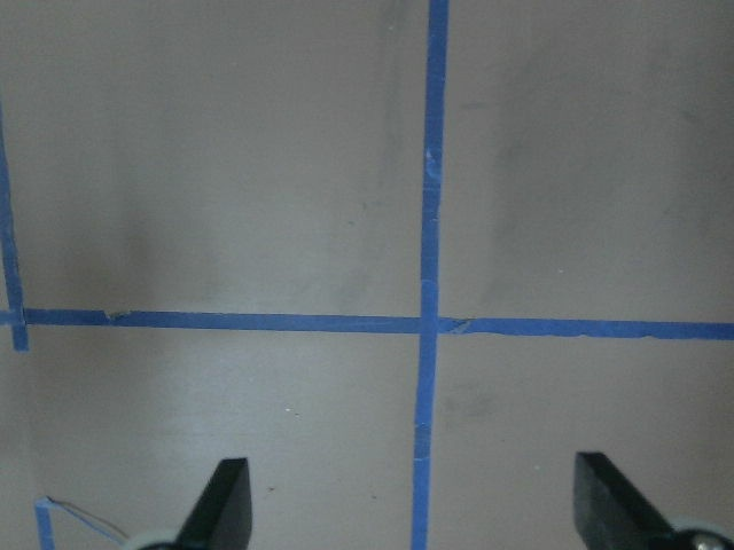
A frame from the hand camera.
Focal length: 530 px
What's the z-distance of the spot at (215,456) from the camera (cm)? 33.1
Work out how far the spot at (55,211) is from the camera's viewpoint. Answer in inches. 11.9
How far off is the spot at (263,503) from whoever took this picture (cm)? 33.7
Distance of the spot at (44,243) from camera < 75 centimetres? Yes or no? yes
